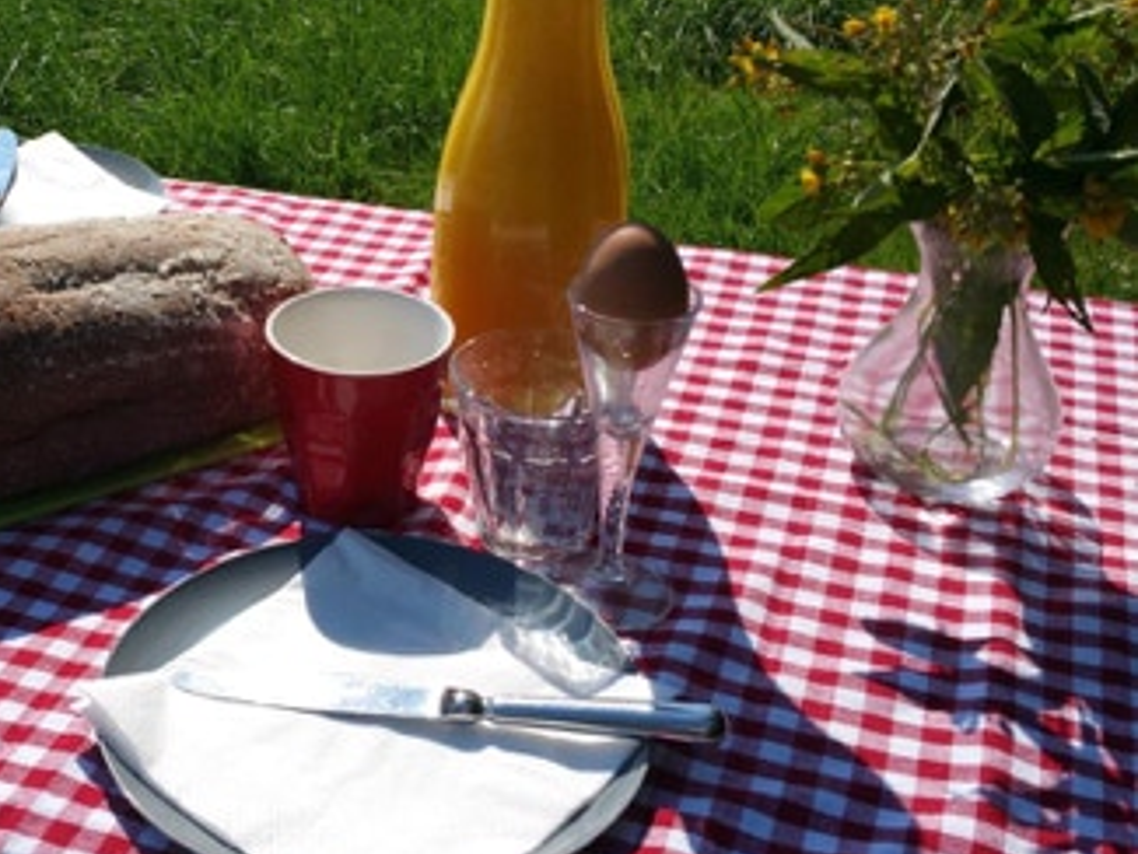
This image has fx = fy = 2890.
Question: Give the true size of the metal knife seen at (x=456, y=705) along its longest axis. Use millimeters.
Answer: 218 millimeters.

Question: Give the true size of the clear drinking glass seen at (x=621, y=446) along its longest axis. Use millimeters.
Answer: 127 millimeters.

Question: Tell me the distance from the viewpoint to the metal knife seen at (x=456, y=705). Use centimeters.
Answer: 113 centimeters.

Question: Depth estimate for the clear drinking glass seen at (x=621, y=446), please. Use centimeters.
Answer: 121 centimeters.

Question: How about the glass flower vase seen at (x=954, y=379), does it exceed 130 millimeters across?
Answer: No.

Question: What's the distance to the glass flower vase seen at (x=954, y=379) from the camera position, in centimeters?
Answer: 126 centimeters.

